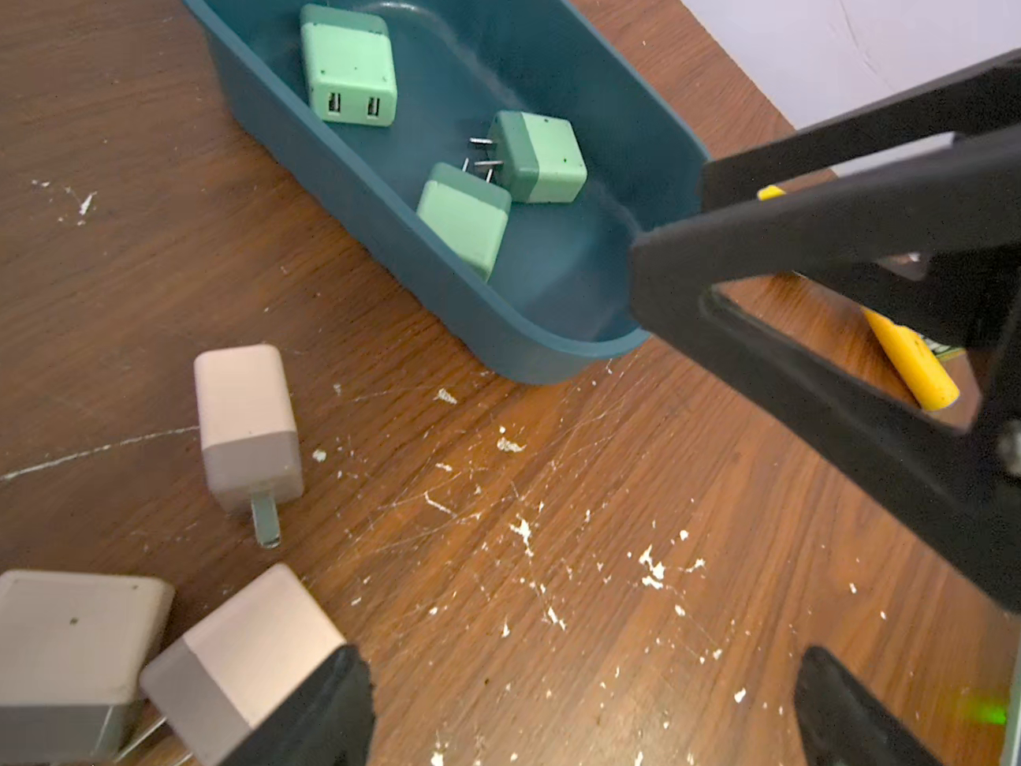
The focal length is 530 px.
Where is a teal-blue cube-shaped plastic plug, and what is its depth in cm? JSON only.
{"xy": [345, 39], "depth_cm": 26.0}
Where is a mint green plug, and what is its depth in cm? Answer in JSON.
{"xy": [539, 173], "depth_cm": 28.4}
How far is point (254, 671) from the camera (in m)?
0.16
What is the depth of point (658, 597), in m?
0.26
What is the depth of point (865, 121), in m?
0.13
